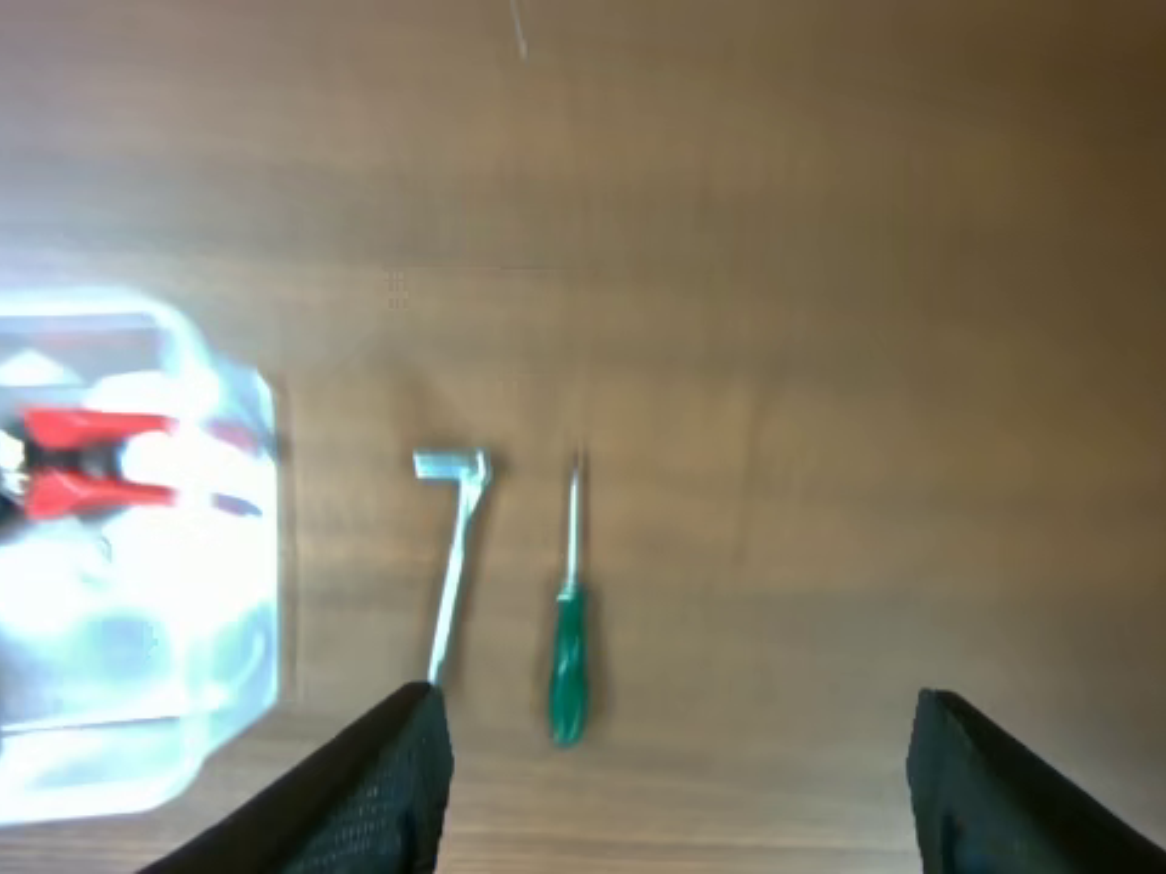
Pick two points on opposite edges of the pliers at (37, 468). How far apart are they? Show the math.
Actual size ≈ 5.3 cm
Endpoints: (26, 411), (47, 519)
Apparent size = √((47 − 26)² + (519 − 411)²) = 110 px
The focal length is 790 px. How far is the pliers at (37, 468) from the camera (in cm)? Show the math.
Depth = focal length × actual size ÷ apparent size = 790 × 5.3 ÷ 110 = 38.1 cm
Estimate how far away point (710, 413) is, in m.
0.398
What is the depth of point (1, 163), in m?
0.387
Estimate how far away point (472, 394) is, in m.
0.391
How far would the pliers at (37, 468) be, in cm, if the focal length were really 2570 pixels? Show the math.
Depth = focal length × actual size ÷ apparent size = 2570 × 5.3 ÷ 110 = 123.8 cm
